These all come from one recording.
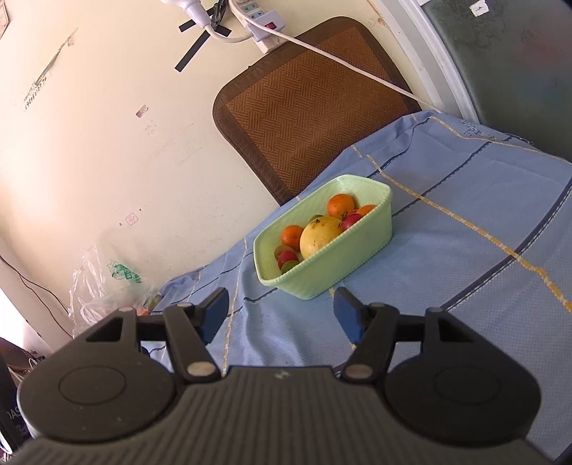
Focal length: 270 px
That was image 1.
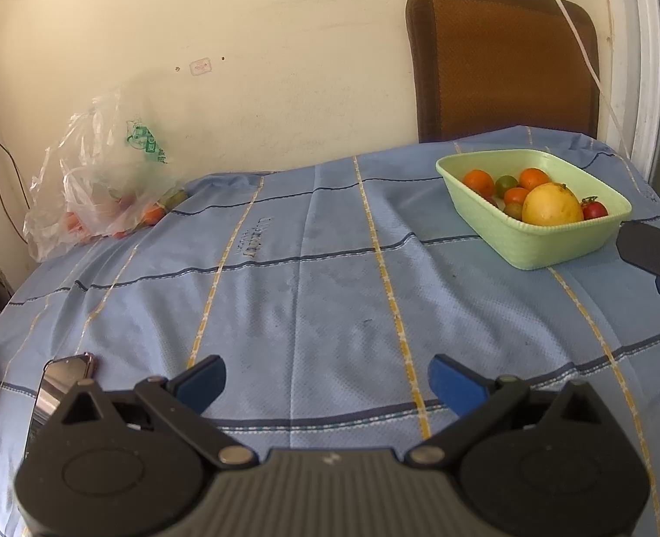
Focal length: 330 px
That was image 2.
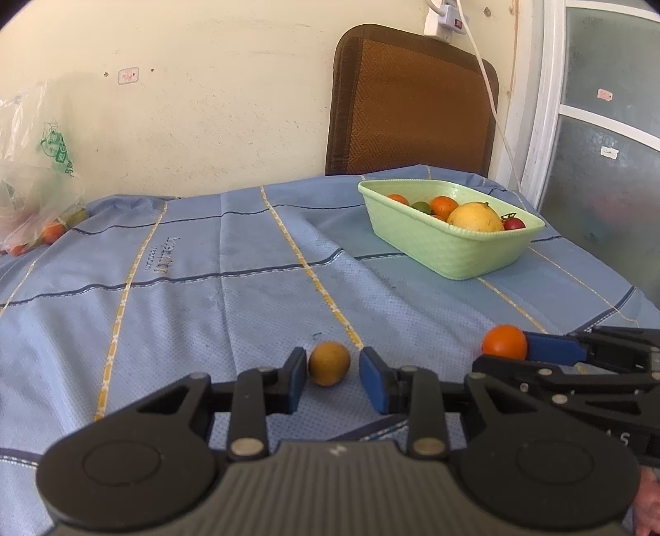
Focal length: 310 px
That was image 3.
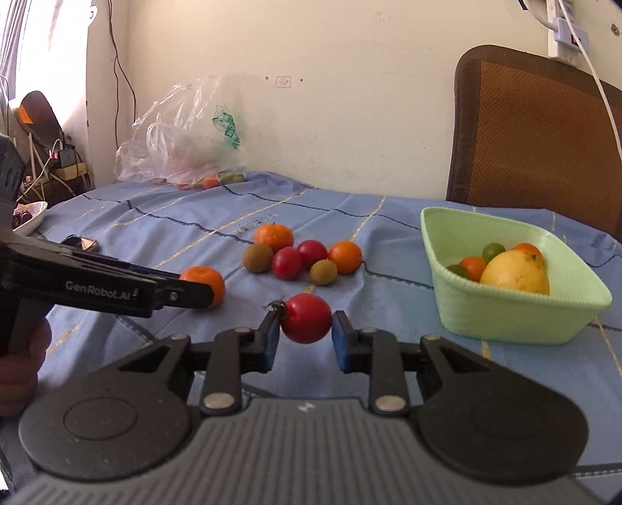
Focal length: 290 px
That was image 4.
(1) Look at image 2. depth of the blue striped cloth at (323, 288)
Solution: Its depth is about 27.5 centimetres.
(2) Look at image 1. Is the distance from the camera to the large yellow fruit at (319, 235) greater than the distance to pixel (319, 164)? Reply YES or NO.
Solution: NO
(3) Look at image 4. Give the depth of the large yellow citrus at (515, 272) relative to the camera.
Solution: 17.5 centimetres, roughly.
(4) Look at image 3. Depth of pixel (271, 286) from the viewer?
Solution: I'd estimate 24.0 centimetres.
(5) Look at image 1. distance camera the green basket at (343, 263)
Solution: Looks like 27.7 centimetres.
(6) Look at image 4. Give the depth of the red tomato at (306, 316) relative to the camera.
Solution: That's 13.5 centimetres.
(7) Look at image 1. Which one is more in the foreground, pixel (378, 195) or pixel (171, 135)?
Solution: Should be pixel (378, 195).
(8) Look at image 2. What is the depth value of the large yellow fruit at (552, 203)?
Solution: The large yellow fruit at (552, 203) sits about 23.5 centimetres away.
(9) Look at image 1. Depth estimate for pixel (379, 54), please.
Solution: Close to 45.9 centimetres.
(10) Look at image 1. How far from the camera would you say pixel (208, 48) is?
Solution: 45.9 centimetres or so.
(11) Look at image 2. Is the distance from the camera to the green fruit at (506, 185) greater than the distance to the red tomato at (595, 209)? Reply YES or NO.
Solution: YES
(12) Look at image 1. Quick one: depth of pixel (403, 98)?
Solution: Close to 49.8 centimetres.
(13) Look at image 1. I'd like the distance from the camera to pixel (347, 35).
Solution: The camera is 43.7 centimetres from pixel (347, 35).
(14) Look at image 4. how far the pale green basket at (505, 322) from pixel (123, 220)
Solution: 49.9 centimetres
